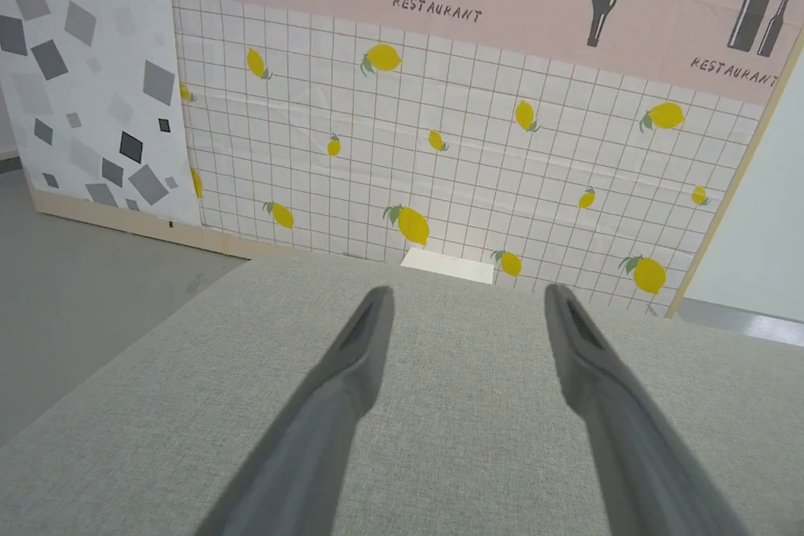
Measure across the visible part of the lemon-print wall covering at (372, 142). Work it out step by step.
True span: about 125.8 cm
Edges: (183, 105), (716, 210)
Span in the image = sqrt((716 - 183)^2 + (210 - 105)^2) = 543 px
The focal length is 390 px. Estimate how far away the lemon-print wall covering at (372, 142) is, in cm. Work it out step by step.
Depth = focal length * true span / span in the image = 390 * 125.8 / 543 = 90.4 cm
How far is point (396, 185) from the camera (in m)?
0.929
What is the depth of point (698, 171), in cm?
82.6
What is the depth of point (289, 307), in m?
0.370
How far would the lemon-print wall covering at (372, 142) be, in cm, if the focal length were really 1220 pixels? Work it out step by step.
Depth = focal length * true span / span in the image = 1220 * 125.8 / 543 = 282.6 cm
